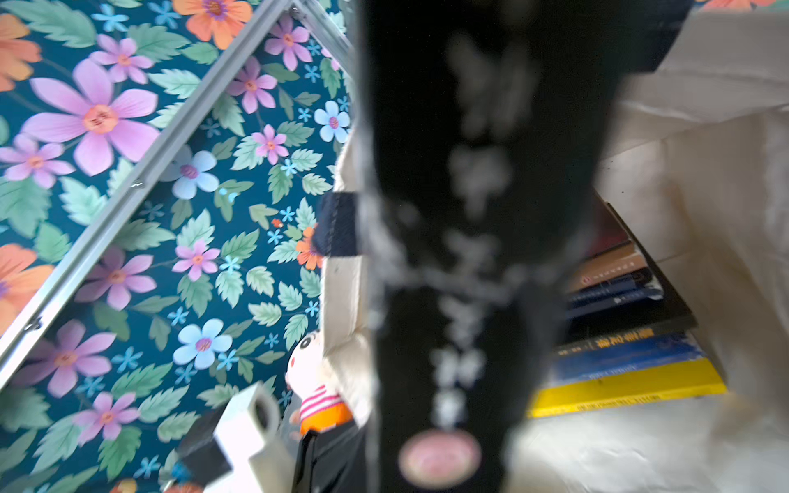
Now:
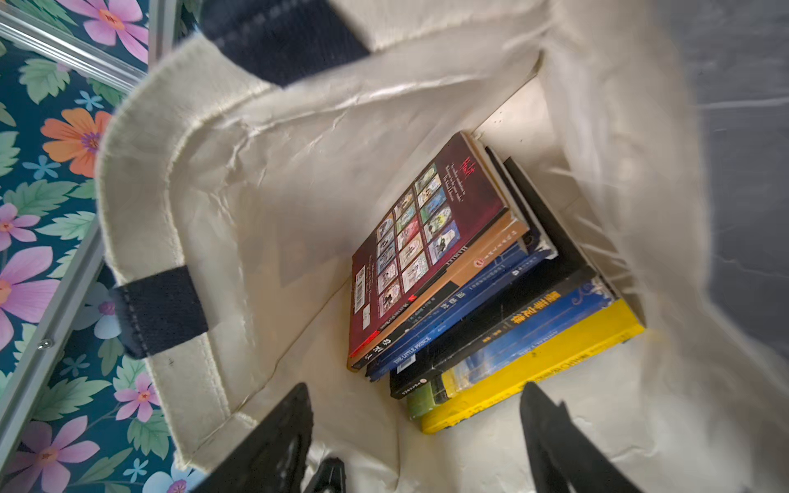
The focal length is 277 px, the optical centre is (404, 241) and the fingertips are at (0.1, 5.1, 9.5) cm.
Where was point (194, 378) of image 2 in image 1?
[343, 290]
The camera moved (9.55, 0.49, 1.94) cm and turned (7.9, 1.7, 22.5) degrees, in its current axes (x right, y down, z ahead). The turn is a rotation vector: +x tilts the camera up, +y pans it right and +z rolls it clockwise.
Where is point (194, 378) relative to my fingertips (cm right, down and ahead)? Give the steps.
In image 1: (343, 290)
Lens distortion: small
Corrected for the turn = (343, 290) rotated by (-7.9, -1.7, -22.5) degrees = (364, 353)
Parallax in x = 364 - 194 = 170 px
Pixels from centre = 364 - 404 = -40 px
Depth = (focal length * move right - pixels from centre * move ahead) / parallax = (277 * 9.55 - (-40) * 1.94) / 170 = (2645.35 - (-77.6)) / 170 = 2722.95 / 170 = 16.0 cm
Right of the camera: about -12.2 cm
Down from the camera: about 7.5 cm
Offset = (right, down, depth) - fingertips = (-12.2, 7.5, 16.0) - (0.1, 5.1, 9.5) = (-12.3, 2.4, 6.5) cm
Between the fingers? no
